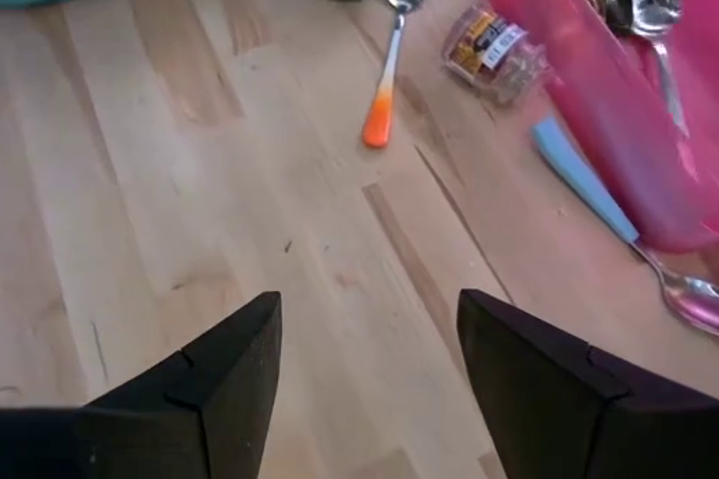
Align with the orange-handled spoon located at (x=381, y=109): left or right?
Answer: Right.
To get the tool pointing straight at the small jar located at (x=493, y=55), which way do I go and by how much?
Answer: 3.2in to the right, 2.5in up.
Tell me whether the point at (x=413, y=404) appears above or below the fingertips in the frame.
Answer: Below.
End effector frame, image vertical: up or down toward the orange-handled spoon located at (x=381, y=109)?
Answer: Up.
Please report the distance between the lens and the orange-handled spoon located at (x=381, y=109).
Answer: 11.4in.
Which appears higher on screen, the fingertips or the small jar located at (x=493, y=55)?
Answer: The small jar located at (x=493, y=55).
